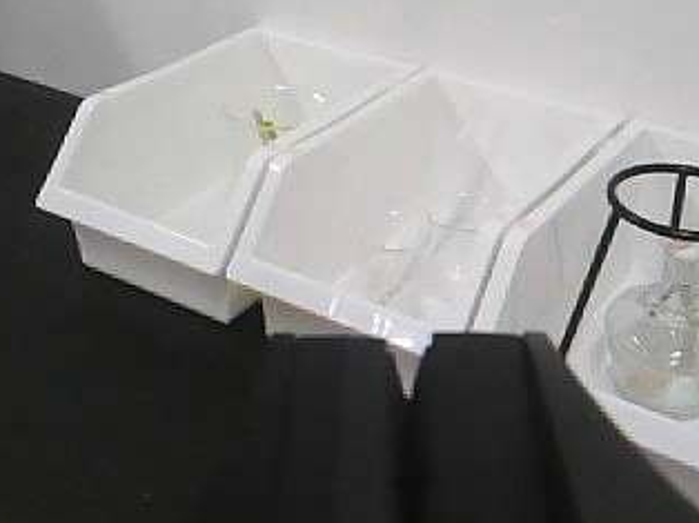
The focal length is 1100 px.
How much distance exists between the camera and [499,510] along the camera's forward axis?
9.1cm

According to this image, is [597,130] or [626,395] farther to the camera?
[597,130]

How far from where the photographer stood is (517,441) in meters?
0.10

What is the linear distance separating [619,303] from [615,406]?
98 millimetres

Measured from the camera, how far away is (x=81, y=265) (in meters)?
0.78

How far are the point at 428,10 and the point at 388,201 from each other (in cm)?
14.3

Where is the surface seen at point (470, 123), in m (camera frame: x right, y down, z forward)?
(0.088, -0.100, 0.788)

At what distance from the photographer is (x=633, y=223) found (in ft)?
1.89

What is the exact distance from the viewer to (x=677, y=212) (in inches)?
25.15

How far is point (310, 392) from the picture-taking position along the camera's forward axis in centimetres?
10.3

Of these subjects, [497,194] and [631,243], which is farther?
[497,194]

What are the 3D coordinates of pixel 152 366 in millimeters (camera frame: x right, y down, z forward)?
(-118, 62, 684)

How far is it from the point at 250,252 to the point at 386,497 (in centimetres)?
57.6

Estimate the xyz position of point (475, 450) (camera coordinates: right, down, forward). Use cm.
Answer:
(1.1, 1.6, 9.8)

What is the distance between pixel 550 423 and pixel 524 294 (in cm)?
51.2

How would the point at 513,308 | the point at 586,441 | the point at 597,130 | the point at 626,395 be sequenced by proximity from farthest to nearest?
the point at 597,130
the point at 626,395
the point at 513,308
the point at 586,441

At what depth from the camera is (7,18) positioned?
1.05 meters

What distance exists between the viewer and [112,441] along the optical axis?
0.63 metres

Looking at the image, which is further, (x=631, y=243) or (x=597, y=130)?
(x=597, y=130)

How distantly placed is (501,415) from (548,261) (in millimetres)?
527

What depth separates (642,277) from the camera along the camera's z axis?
0.62 m

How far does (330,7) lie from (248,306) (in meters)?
0.25

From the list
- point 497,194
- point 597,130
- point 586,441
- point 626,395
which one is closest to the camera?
point 586,441
